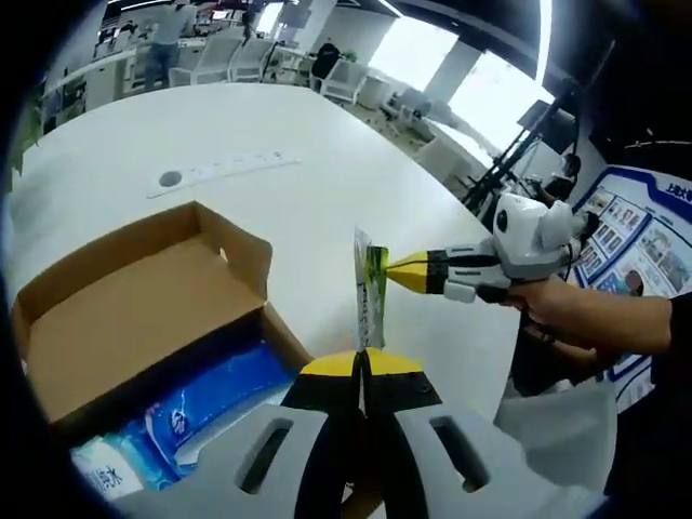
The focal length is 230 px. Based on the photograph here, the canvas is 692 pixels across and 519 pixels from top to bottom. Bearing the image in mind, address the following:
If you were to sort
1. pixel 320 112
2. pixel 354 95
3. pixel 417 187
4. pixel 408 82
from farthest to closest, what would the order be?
pixel 408 82, pixel 354 95, pixel 320 112, pixel 417 187

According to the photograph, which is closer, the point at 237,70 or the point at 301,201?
the point at 301,201

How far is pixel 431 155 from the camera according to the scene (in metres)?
2.09

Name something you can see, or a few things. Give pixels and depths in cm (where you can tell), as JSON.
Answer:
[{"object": "white power strip", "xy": [222, 171], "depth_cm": 31.2}, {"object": "round white table", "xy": [325, 184], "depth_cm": 40.5}, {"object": "open cardboard shoe box", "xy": [141, 314]}]

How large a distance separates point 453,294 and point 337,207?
241 millimetres

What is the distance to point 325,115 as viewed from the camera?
66.4cm

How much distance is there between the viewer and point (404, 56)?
12.089 feet

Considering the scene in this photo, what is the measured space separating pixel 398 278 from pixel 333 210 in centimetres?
17.9

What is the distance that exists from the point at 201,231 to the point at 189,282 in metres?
0.09

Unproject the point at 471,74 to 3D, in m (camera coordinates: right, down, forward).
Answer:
(2.415, -3.705, 3.243)

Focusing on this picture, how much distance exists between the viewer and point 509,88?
2914mm

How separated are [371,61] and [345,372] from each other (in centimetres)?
610.7

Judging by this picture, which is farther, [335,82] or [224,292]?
[335,82]

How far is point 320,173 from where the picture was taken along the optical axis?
42.2 centimetres

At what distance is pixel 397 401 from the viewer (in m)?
0.07

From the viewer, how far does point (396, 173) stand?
574 mm

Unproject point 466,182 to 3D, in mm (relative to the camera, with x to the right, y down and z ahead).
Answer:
(1203, -762, 2219)

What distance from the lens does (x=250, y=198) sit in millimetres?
305
